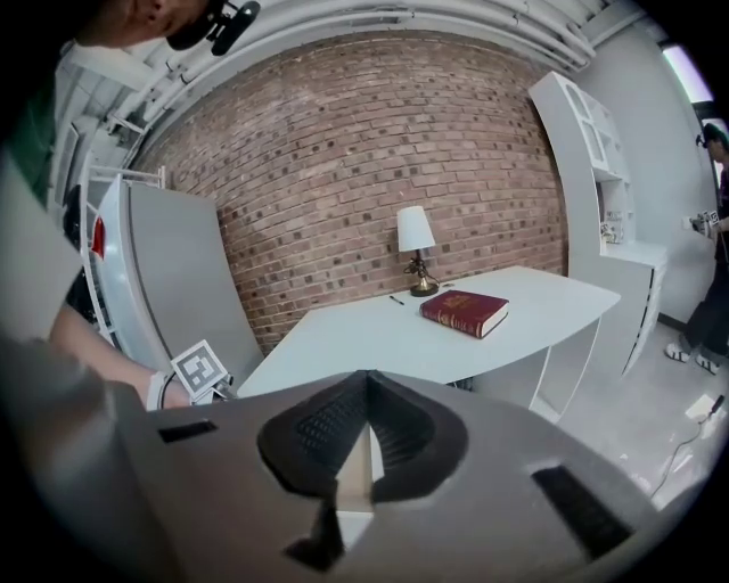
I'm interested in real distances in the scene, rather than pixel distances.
How much distance lies between point x=415, y=203 and point x=390, y=169, point to point?
=> ~0.208 m
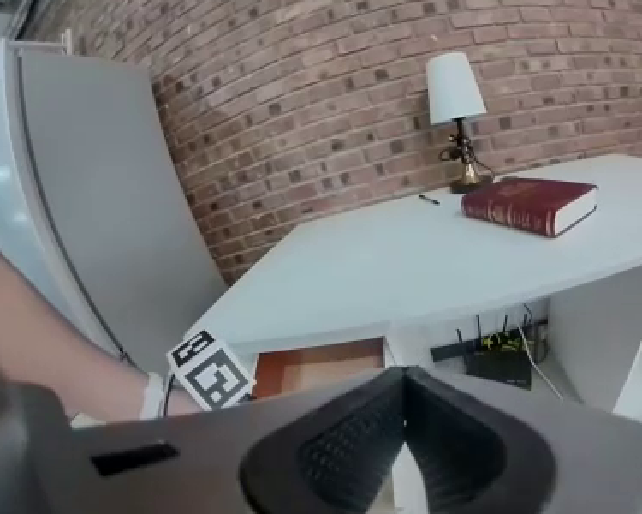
How much distance lies between point x=394, y=129 and point x=389, y=376, point to point?
=> ~0.801 m
